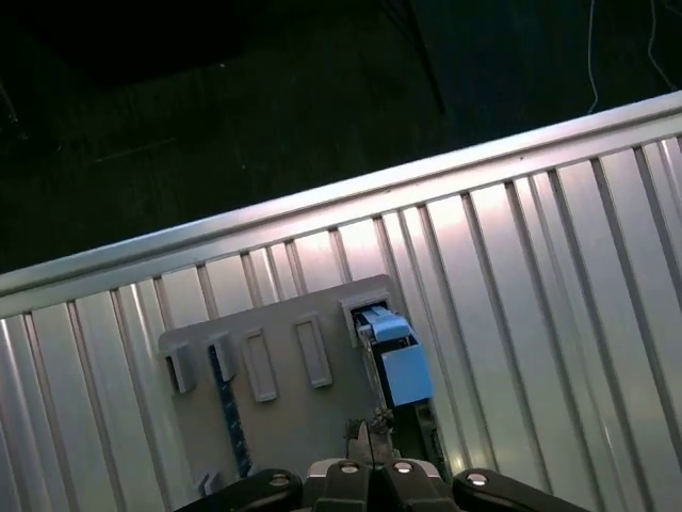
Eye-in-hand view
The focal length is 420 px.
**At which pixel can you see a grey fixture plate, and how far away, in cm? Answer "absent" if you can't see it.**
x=282, y=410, 35 cm

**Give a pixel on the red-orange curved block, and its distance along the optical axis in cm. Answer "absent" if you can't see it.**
absent

